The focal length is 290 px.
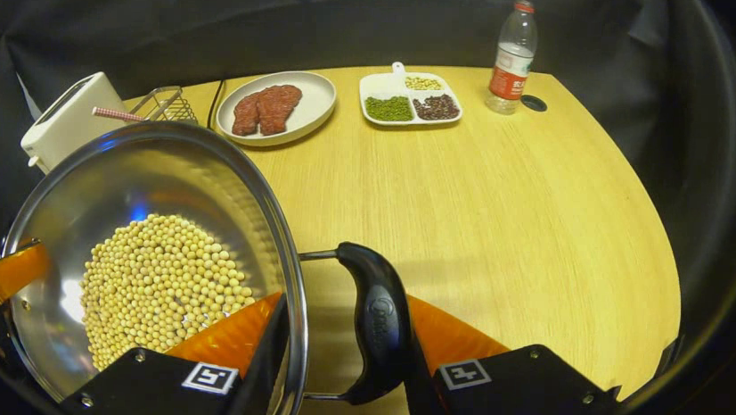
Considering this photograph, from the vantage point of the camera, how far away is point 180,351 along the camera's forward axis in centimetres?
7.5

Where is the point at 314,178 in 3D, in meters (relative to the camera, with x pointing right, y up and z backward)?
(-0.070, 0.042, -0.366)

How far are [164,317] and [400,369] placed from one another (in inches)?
6.34

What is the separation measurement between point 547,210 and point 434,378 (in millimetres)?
323

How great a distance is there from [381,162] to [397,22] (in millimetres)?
340

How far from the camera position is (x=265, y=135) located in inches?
15.60

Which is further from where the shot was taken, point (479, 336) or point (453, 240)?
point (453, 240)

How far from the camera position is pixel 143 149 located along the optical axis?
0.516 feet

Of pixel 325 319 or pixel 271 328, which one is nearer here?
pixel 271 328

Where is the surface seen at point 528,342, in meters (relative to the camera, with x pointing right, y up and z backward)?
(0.163, -0.154, -0.223)

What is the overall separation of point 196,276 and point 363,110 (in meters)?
0.35

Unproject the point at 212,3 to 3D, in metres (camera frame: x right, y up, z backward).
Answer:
(-0.285, 0.439, -0.351)

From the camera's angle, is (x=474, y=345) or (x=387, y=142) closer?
(x=474, y=345)

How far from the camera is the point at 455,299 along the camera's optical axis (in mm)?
264

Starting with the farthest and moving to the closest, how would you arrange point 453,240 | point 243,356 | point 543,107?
point 543,107 → point 453,240 → point 243,356

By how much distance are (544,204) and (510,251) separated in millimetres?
95

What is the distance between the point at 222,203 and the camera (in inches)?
6.82

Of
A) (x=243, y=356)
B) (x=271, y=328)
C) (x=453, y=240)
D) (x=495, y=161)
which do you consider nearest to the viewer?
(x=243, y=356)

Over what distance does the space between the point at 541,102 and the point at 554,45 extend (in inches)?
7.57

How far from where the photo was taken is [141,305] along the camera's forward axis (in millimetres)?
151

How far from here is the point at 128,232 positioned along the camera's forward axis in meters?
0.18

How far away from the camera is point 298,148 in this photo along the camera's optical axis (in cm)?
40.1

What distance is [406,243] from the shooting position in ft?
1.00
